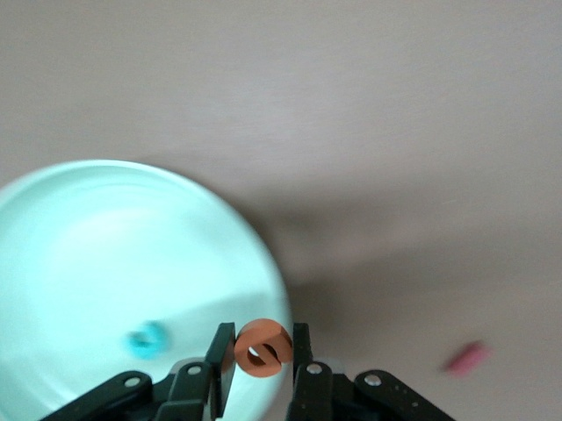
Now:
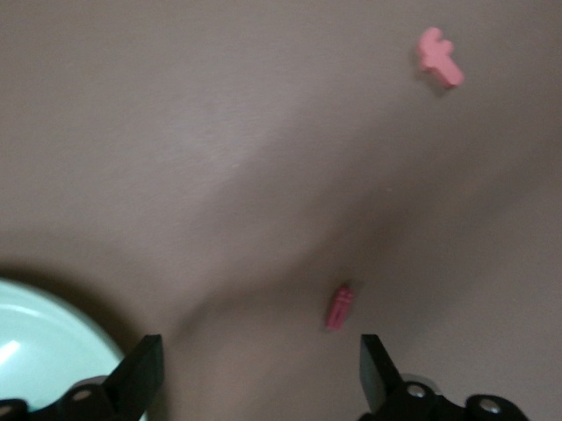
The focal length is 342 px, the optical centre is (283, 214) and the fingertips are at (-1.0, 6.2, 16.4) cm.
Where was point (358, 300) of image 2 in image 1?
[487, 358]
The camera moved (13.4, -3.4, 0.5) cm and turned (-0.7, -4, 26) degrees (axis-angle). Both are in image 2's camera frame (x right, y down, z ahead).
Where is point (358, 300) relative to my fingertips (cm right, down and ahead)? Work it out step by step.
Match in image 1: (487, 358)
Lens distortion: small
With the camera's turn undone = (487, 358) rotated by (0.7, 4, -26) degrees = (564, 246)
Parallax in x = 564 - 358 = 206 px
Pixels from centre = 564 - 283 = 281 px
Depth = (focal length * move right - pixels from centre * move ahead) / parallax = (342 * 13.4 - 281 * 0.5) / 206 = (4582.8 - 140.5) / 206 = 4442.3 / 206 = 21.6 cm
Right of the camera = (x - centre x) * depth / focal length = (358 - 283) * 21.6 / 342 = 4.7 cm
Down from the camera = (y - centre y) * depth / focal length = (300 - 214) * 21.6 / 342 = 5.4 cm
From the fingertips = (right, down, depth) - fingertips = (4.7, 5.4, 21.6) - (-1.0, 6.2, 16.4) = (5.7, -0.8, 5.2) cm
Between the fingers? no
